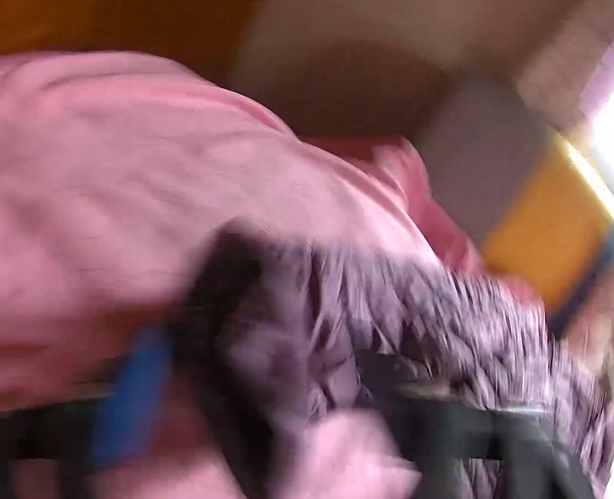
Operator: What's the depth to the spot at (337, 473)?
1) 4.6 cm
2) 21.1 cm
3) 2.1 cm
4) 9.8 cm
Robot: 2) 21.1 cm
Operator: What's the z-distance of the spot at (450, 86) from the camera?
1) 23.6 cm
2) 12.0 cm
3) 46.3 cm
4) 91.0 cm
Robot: 4) 91.0 cm
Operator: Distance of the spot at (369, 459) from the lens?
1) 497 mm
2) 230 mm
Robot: 2) 230 mm
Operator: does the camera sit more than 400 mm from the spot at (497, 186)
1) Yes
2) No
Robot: 1) Yes
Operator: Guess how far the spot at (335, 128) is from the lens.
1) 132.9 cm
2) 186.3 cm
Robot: 1) 132.9 cm
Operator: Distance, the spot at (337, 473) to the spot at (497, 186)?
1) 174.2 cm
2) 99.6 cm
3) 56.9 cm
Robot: 2) 99.6 cm
